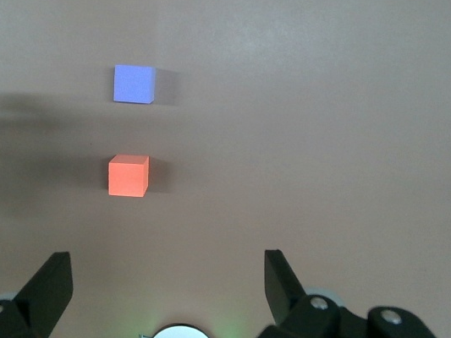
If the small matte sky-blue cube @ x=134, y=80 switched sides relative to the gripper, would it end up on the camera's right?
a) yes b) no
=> a
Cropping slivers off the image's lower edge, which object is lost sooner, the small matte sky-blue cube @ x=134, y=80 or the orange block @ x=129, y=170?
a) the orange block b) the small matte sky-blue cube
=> a
